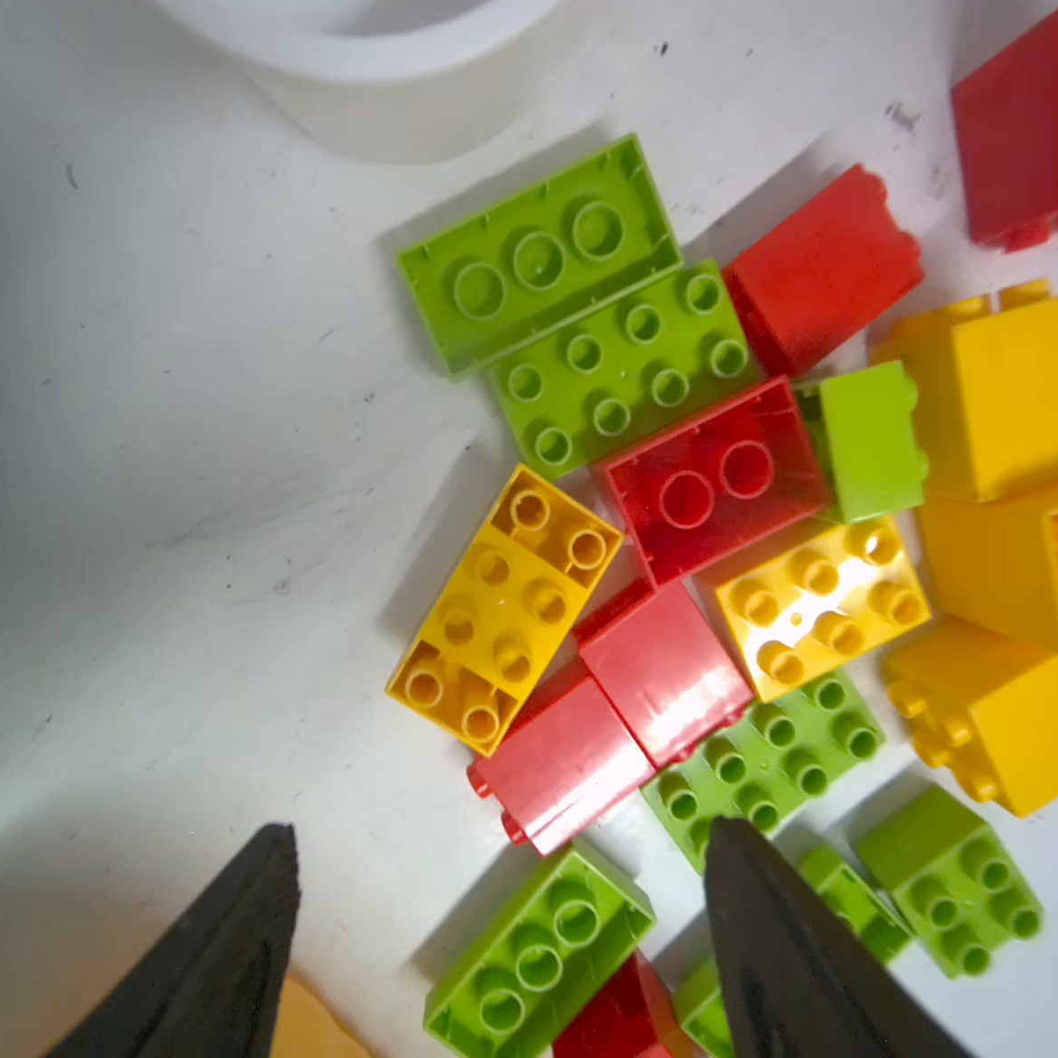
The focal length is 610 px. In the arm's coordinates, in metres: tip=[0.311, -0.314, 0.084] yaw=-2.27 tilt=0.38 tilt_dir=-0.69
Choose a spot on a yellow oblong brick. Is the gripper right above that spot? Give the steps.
Yellow oblong brick: pixel (503, 600)
Spot straight below the gripper: (504, 706)
Error right in the image ≈ -0.001 m
Error up in the image ≈ 0.026 m
Image right, in the arm's axes = (cos(yaw), sin(yaw)) = (cos(-2.27), sin(-2.27)) = (-0.644, -0.765)
Image up, in the arm's axes = (-sin(yaw), cos(yaw)) = (0.765, -0.644)
Move = error right × image right + error up × image up = -0.001 × (-0.644, -0.765) + 0.026 × (0.765, -0.644) = (0.021, -0.016) m
Goal = tip + move = (0.311, -0.314) + (0.021, -0.016) = (0.332, -0.330) m
Length of the move = √(0.021² + (-0.016)²) = 0.026 m
Lined up (within 0.02 m)? 0.026 ≥ 0.02, so no
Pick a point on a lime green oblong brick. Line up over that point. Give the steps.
Lime green oblong brick: pixel (535, 951)
Spot straight below the gripper: (504, 706)
Error right in the image ≈ 0.008 m
Error up in the image ≈ -0.073 m
Image right, in the arm's axes = (cos(yaw), sin(yaw)) = (cos(-2.27), sin(-2.27)) = (-0.644, -0.765)
Image up, in the arm's axes = (-sin(yaw), cos(yaw)) = (0.765, -0.644)
Move = error right × image right + error up × image up = 0.008 × (-0.644, -0.765) + (-0.073) × (0.765, -0.644) = (-0.061, 0.041) m
Goal = tip + move = (0.311, -0.314) + (-0.061, 0.041) = (0.250, -0.273) m
Length of the move = √((-0.061)² + 0.041²) = 0.073 m
Lined up to begin with (within 0.02 m)? 0.073 ≥ 0.02, so no
